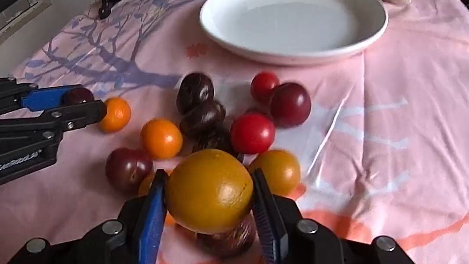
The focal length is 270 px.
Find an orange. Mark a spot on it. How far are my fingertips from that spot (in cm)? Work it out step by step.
Where the fingertips would meet: at (213, 182), depth ≈ 12.9 cm
Orange: at (209, 191), depth ≈ 9.7 cm
Forward = object depth − fingertip depth = 9.7 − 12.9 = -3.2 cm
Right of the fingertips ≈ -0.2 cm
Down from the fingertips ≈ -0.6 cm
Straight-line distance = √(forward² + right² + down²) = √((-3.2)² + (-0.2)² + (-0.6)²) = 3.3 cm
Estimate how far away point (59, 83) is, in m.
0.381
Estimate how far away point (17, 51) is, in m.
1.039
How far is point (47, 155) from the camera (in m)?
0.126
